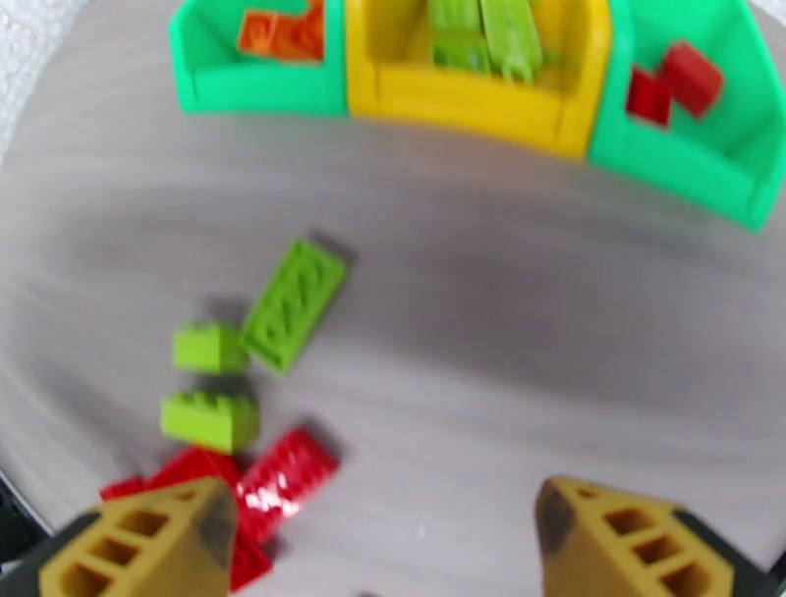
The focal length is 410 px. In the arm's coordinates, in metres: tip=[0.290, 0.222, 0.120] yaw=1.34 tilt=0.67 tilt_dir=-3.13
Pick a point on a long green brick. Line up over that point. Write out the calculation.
Long green brick: at (295, 305)
Where the gripper would land: (436, 436)
Error right in the image ~ -0.070 m
Error up in the image ~ 0.067 m
Image right, in the arm's axes = (cos(yaw), sin(yaw)) = (cos(1.34), sin(1.34)) = (0.229, 0.973)
Image up, in the arm's axes = (-sin(yaw), cos(yaw)) = (-0.973, 0.229)
Move = error right * image right + error up * image up = -0.070 * (0.229, 0.973) + 0.067 * (-0.973, 0.229) = (-0.081, -0.053) m
New position = tip + move = (0.290, 0.222) + (-0.081, -0.053) = (0.209, 0.169) m
Distance to move = sqrt((-0.081)**2 + (-0.053)**2) = 0.097 m
Lined up to begin with (within 0.02 m)? 0.097 >= 0.02, so no
